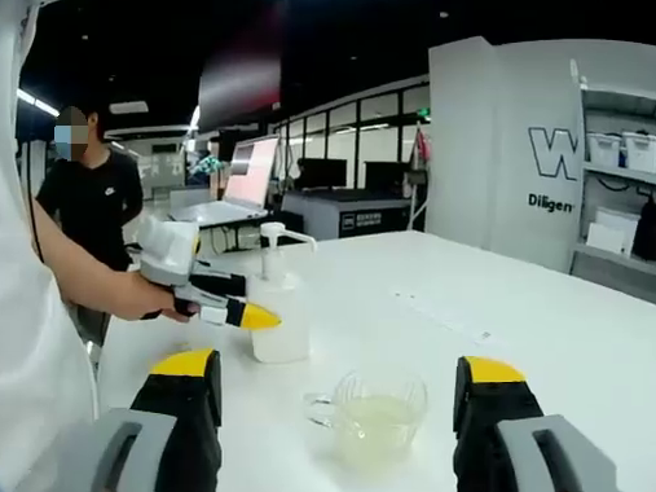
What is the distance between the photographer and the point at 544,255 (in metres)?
2.010

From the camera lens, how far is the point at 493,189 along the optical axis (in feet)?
7.629

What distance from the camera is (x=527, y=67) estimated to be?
1.708 meters

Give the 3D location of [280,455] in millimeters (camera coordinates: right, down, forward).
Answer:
(-48, 211, 213)

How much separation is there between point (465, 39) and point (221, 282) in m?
3.270

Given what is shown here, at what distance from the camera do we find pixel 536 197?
200.9 centimetres

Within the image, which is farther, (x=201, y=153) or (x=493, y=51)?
(x=201, y=153)

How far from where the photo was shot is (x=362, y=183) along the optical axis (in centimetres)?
454.7

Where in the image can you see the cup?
(377,416)

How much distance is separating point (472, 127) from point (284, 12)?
8.093 feet

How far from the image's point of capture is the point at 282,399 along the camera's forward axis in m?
0.296

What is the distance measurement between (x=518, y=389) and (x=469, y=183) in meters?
2.892

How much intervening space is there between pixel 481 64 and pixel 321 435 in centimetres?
316.6

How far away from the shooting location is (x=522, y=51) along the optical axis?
1.674 meters

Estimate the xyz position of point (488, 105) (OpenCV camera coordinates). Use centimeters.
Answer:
(161.5, -138.9, 214.0)

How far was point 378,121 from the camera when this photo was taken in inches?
161.77

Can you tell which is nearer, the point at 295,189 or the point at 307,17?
the point at 307,17

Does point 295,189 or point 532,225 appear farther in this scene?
point 295,189
